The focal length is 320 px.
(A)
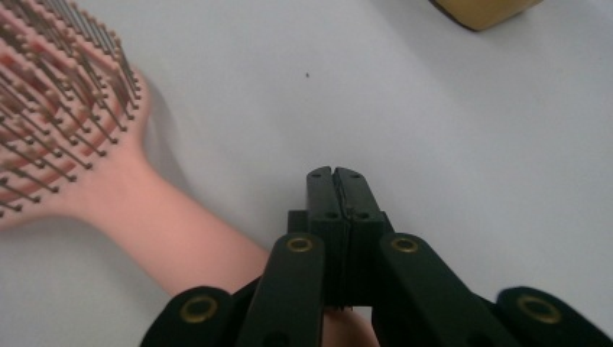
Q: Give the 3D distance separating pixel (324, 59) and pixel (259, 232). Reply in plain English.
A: Around 8.0 cm.
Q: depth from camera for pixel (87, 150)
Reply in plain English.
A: Roughly 9.3 cm.
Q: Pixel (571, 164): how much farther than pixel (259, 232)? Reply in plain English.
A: My estimate is 3.2 cm.
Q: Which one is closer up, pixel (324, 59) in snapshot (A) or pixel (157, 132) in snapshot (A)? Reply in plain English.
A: I'd say pixel (157, 132) in snapshot (A).
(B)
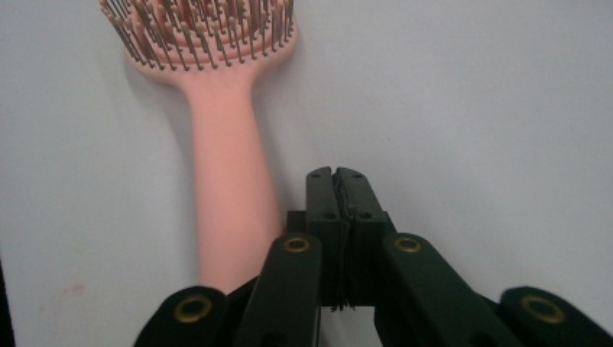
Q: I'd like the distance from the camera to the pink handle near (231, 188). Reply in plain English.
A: About 9.2 cm.
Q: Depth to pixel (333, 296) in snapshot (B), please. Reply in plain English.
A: It's 7.0 cm away.
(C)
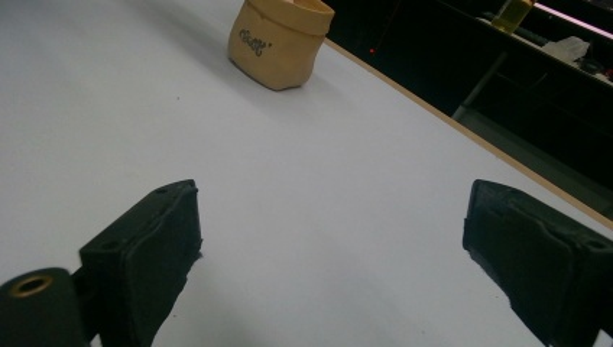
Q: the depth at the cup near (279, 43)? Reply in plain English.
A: 26.7 cm, roughly.
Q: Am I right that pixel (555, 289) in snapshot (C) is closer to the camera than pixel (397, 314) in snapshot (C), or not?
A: Yes.
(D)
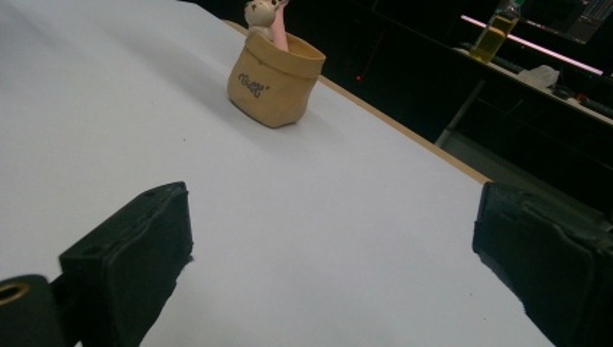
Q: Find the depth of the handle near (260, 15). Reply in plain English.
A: 27.9 cm or so.
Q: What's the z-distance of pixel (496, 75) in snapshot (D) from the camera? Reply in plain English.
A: 98.7 cm, roughly.
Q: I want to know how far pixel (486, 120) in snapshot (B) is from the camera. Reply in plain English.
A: Roughly 13.1 cm.
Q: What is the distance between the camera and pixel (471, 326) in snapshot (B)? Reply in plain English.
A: Depth: 4.3 cm.
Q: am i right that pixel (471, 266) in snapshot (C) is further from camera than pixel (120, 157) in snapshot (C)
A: Yes.
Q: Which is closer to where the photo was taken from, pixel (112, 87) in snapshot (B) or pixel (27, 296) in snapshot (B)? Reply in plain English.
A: Pixel (27, 296) in snapshot (B) is closer to the camera.
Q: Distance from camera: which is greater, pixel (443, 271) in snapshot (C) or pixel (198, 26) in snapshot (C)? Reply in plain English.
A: Pixel (198, 26) in snapshot (C), it's more distant.
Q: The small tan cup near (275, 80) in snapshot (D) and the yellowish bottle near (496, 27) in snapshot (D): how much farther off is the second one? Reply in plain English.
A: My estimate is 79.6 cm.
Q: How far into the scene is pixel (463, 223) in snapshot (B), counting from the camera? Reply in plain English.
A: It's about 11.3 cm away.
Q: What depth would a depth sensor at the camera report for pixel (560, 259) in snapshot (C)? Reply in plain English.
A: Close to 6.4 cm.
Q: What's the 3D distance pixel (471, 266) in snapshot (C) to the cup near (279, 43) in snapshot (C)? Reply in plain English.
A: I get 22.5 cm.
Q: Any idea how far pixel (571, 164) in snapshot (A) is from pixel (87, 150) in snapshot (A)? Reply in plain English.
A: The distance is about 18.7 cm.
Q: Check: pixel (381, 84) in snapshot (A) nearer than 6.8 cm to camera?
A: No.
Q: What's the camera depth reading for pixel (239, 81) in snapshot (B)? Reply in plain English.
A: Maybe 11.3 cm.
